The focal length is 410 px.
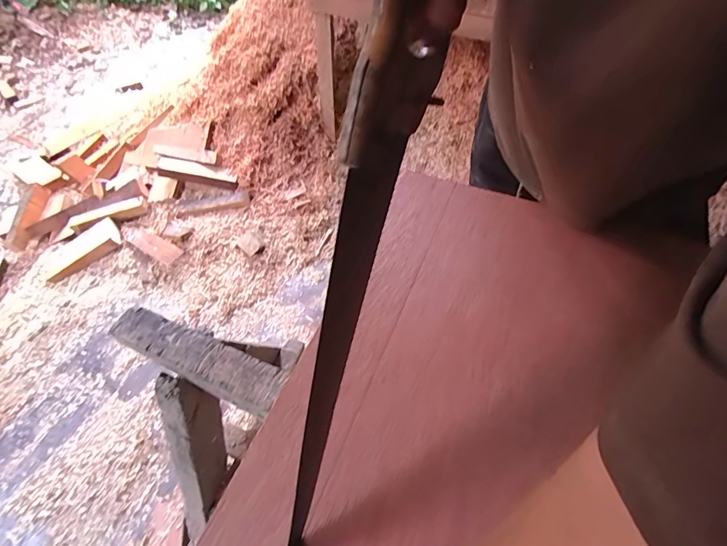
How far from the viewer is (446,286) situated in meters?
0.482

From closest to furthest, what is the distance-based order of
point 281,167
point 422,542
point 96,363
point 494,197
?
1. point 422,542
2. point 494,197
3. point 96,363
4. point 281,167

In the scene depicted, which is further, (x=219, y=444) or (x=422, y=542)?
(x=219, y=444)

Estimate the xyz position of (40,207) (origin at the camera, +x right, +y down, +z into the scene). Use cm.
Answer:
(-132.5, -26.9, 167.0)

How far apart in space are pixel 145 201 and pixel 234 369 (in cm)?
141.0

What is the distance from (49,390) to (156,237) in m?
0.615

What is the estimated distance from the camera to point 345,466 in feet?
1.219

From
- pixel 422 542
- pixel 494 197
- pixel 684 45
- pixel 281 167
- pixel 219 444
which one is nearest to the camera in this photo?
pixel 684 45

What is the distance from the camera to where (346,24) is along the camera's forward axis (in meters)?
1.571

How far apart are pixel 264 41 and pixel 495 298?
1623 millimetres

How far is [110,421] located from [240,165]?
40.75 inches

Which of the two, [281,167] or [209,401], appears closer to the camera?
[209,401]

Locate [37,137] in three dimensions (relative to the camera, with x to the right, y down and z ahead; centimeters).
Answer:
(-176.3, -72.9, 220.0)

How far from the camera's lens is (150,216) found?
1.604 metres

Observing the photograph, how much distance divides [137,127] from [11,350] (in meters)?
1.286

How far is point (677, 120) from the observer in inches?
7.49

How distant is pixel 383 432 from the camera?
388mm

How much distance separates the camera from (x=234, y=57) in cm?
170.5

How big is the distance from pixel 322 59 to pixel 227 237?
75.5cm

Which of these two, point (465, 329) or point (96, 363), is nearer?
point (465, 329)

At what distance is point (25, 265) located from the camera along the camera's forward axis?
1.650m

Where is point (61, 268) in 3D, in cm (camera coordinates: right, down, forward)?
(-112.4, -1.6, 151.4)

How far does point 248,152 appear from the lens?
1.699 meters
